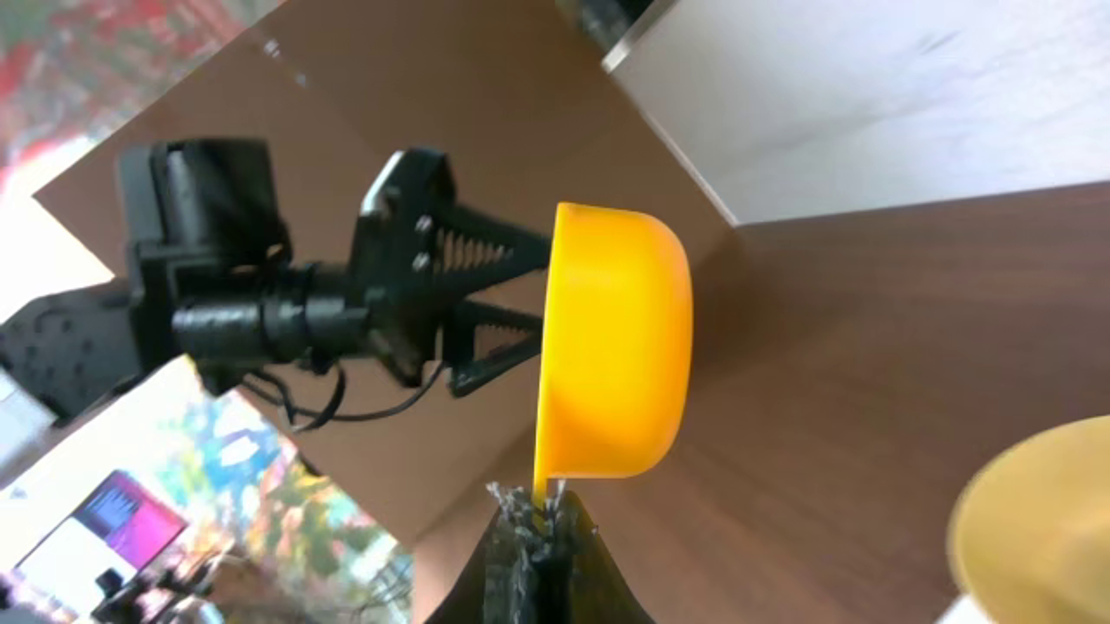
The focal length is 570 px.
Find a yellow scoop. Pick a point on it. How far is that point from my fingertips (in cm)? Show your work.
Where the fingertips would meet: at (549, 517), depth ≈ 9.5 cm
Yellow scoop: at (618, 314), depth ≈ 10.5 cm
Ahead = object depth - fingertip depth = 10.5 - 9.5 = 1.0 cm
Right of the fingertips ≈ 1.3 cm
Down from the fingertips ≈ -3.4 cm
Total distance = sqrt(ahead^2 + right^2 + down^2) = sqrt(1.0^2 + 1.3^2 + (-3.4)^2) = 3.8 cm
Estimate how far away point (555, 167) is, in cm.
96.3
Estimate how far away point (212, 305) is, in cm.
29.6
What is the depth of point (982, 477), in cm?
25.9
